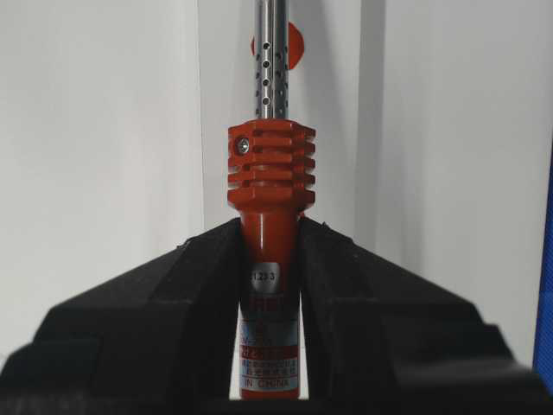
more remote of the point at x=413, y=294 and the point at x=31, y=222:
point at x=31, y=222
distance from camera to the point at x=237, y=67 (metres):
0.20
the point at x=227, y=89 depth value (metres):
0.20
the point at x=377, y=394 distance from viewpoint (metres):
0.07
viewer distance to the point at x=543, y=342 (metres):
0.25
